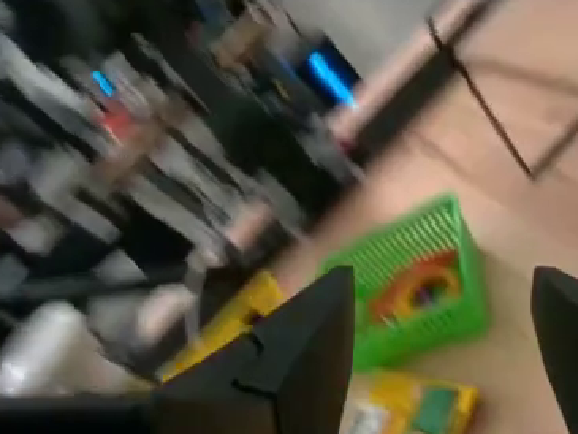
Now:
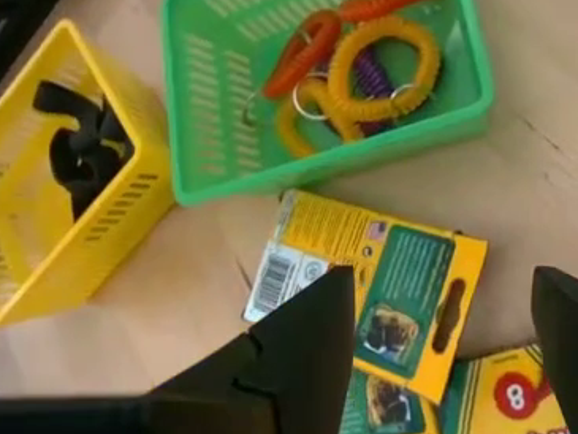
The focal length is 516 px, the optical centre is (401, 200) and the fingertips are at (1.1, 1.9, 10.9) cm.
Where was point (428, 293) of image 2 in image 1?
[441, 421]
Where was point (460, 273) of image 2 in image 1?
[458, 406]
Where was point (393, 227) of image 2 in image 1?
[426, 386]
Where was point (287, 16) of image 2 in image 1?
[384, 272]
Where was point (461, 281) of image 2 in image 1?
[459, 411]
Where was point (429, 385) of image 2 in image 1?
out of view
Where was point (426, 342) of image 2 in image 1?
out of view
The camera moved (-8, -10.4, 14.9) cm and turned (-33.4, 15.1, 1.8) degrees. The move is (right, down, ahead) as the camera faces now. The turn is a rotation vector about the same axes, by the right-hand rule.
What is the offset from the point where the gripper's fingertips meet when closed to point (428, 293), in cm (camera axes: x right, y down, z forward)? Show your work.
In image 1: (441, 421)
Lens distortion: small
With the camera's turn undone = (441, 421) rotated by (33.4, -15.1, -1.8) degrees = (304, 107)
Disparity in y = 107 − 293 = -186 px
Pixels from centre = 107 − 200 = -93 px
Depth = (focal length × move down − pixels from centre × move ahead) / disparity = (516 × (-10.4) − (-93) × 14.9) / (-186) = (-5366.4 − (-1385.7)) / (-186) = -3980.7 / (-186) = 21.4 cm
Right of the camera = (x − centre x) × depth / focal length = (428 − 401) × 21.4 / 516 = 1.1 cm
Down from the camera = (y − centre y) × depth / focal length = (293 − 200) × 21.4 / 516 = 3.9 cm
Offset = (right, down, depth) − fingertips = (1.1, 3.9, 21.4) − (1.1, 1.9, 10.9) = (0.0, 2.0, 10.5) cm
Between the fingers? no
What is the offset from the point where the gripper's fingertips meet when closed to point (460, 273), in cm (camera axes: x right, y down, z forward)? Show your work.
In image 1: (458, 406)
Lens distortion: small
With the camera's turn undone = (458, 406) rotated by (33.4, -15.1, -1.8) degrees = (319, 93)
Disparity in y = 93 − 273 = -180 px
Pixels from centre = 93 − 200 = -107 px
Depth = (focal length × move down − pixels from centre × move ahead) / disparity = (516 × (-10.4) − (-107) × 14.9) / (-180) = (-5366.4 − (-1594.3)) / (-180) = -3772.1 / (-180) = 21.0 cm
Right of the camera = (x − centre x) × depth / focal length = (460 − 401) × 21.0 / 516 = 2.4 cm
Down from the camera = (y − centre y) × depth / focal length = (273 − 200) × 21.0 / 516 = 3.0 cm
Offset = (right, down, depth) − fingertips = (2.4, 3.0, 21.0) − (1.1, 1.9, 10.9) = (1.3, 1.1, 10.1) cm
Between the fingers? no
